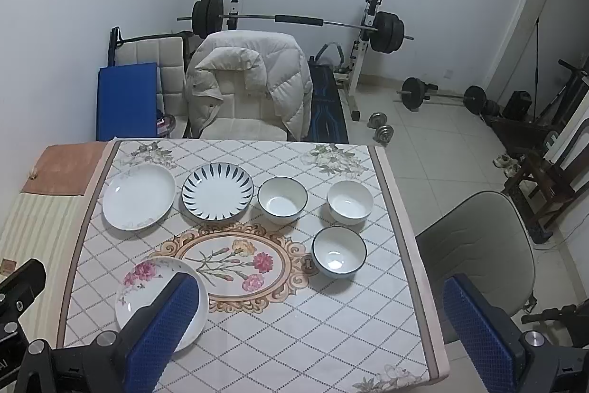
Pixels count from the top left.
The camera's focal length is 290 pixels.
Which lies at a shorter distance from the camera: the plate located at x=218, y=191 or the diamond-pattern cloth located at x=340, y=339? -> diamond-pattern cloth
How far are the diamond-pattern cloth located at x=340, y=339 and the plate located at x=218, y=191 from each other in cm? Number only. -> 46.0
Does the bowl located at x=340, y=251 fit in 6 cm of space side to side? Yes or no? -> no
